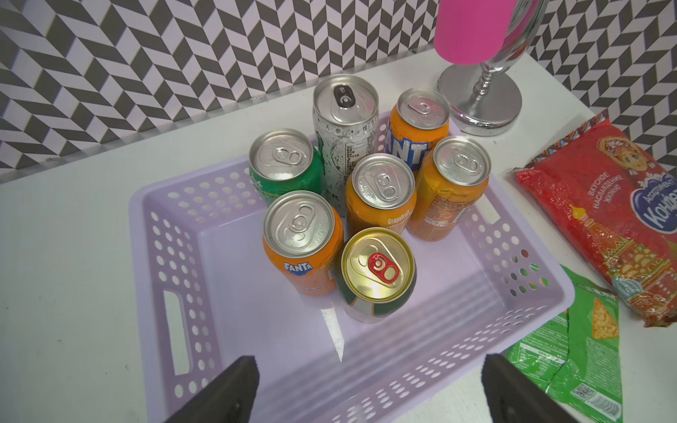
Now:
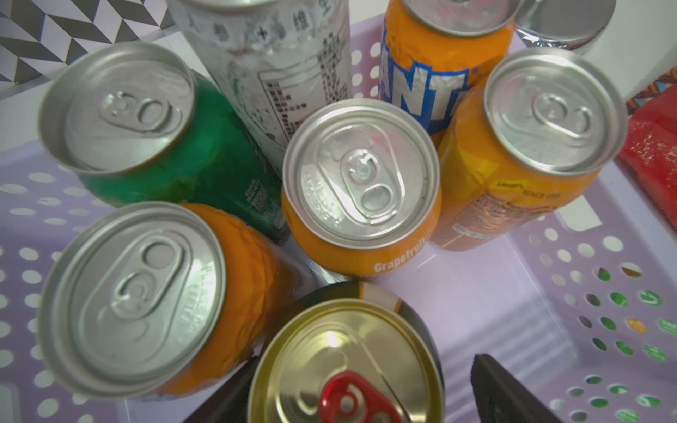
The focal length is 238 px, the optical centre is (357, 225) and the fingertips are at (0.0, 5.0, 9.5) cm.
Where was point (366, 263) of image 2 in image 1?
[384, 218]
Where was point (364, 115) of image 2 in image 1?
[384, 160]
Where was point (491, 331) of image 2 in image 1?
[452, 290]
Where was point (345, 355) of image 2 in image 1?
[377, 248]
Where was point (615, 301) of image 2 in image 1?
[513, 261]
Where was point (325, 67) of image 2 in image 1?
[369, 141]
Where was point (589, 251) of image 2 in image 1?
[498, 234]
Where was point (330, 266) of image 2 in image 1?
[368, 222]
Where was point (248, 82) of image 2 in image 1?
[340, 146]
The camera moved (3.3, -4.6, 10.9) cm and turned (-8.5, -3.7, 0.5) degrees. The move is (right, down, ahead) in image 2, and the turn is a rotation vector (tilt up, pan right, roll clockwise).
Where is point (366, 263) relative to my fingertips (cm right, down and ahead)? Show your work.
In image 1: (384, 218)
Lens distortion: small
Corrected for the turn = (384, 218) rotated by (8.5, 3.7, -0.5) degrees = (400, 182)
Shift in y = 182 - 263 = -81 px
Pixels from centre = 182 - 225 = -43 px
Depth = (focal length * move down - pixels from centre * move ahead) / shift = (238 * (-4.6) - (-43) * 10.9) / (-81) = (-1094.8 - (-468.7)) / (-81) = -626.1 / (-81) = 7.7 cm
Right of the camera = (x - centre x) * depth / focal length = (366 - 357) * 7.7 / 238 = 0.3 cm
Down from the camera = (y - centre y) * depth / focal length = (263 - 225) * 7.7 / 238 = 1.2 cm
From the fingertips = (right, down, depth) - fingertips = (0.3, 1.2, 7.7) - (0.0, 5.0, 9.5) = (0.3, -3.8, -1.8) cm
Between the fingers? no
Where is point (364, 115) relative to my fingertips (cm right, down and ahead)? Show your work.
In image 1: (384, 160)
Lens distortion: small
Corrected for the turn = (384, 160) rotated by (8.5, 3.7, -0.5) degrees = (401, 119)
Shift in x = 401 - 364 = 37 px
Pixels from centre = 401 - 357 = 44 px
Depth = (focal length * move right - pixels from centre * move ahead) / shift = (238 * 3.3 - 44 * 10.9) / 37 = (785.4 - 479.6) / 37 = 305.8 / 37 = 8.3 cm
Right of the camera ≈ 0.3 cm
Down from the camera ≈ -3.6 cm
From the fingertips = (right, down, depth) - fingertips = (0.3, -3.6, 8.3) - (0.0, 5.0, 9.5) = (0.3, -8.6, -1.2) cm
Between the fingers? no
